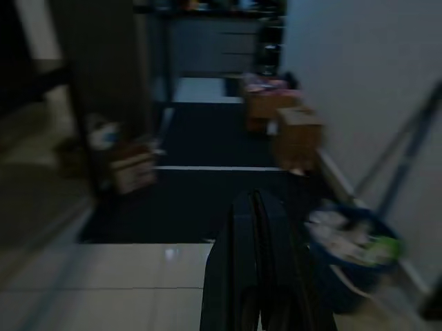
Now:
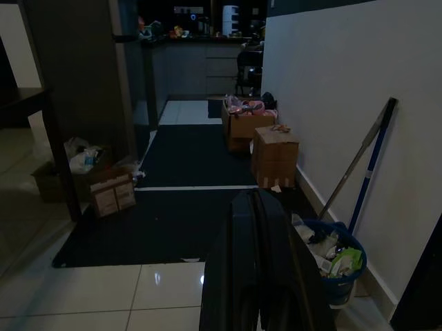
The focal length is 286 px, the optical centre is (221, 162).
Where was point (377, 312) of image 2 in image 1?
[405, 300]
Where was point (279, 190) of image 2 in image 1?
[301, 173]
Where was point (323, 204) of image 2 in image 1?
[349, 189]
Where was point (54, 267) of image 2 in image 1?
[77, 242]
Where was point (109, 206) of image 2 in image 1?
[130, 184]
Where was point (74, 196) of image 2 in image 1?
[95, 172]
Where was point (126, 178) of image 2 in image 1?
[147, 156]
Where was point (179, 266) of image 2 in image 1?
[201, 246]
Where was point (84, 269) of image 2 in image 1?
[108, 247]
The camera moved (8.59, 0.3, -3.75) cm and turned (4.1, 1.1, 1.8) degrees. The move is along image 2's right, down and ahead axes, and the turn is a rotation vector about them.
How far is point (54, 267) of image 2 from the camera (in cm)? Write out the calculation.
Match in image 1: (77, 242)
Lens distortion: small
Corrected for the turn = (77, 242) rotated by (-4.1, -1.1, -1.8) degrees = (70, 270)
Disparity in x = 70 − 54 = 16 px
Pixels from centre = 70 − 221 = -151 px
Depth = (focal length × move right − pixels from centre × move ahead) / disparity = (286 × 8.59 − (-151) × (-3.75)) / 16 = (2456.74 − 566.25) / 16 = 1890.49 / 16 = 118.2 cm
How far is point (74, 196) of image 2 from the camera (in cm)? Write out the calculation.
Match in image 1: (95, 172)
Lens distortion: small
Corrected for the turn = (95, 172) rotated by (-4.1, -1.1, -1.8) degrees = (88, 197)
Disparity in x = 88 − 74 = 14 px
Pixels from centre = 88 − 221 = -133 px
Depth = (focal length × move right − pixels from centre × move ahead) / disparity = (286 × 8.59 − (-133) × (-3.75)) / 14 = (2456.74 − 498.75) / 14 = 1957.99 / 14 = 139.9 cm
